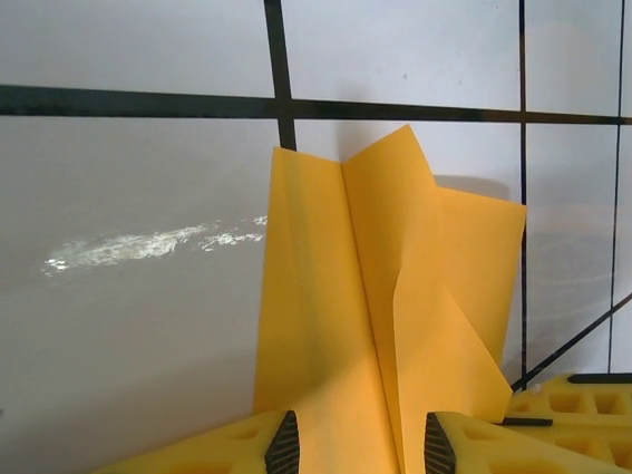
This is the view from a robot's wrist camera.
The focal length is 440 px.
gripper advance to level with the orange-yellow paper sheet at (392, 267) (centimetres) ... 2.4
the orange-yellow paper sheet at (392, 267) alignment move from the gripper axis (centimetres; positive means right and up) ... [0.7, 2.7]
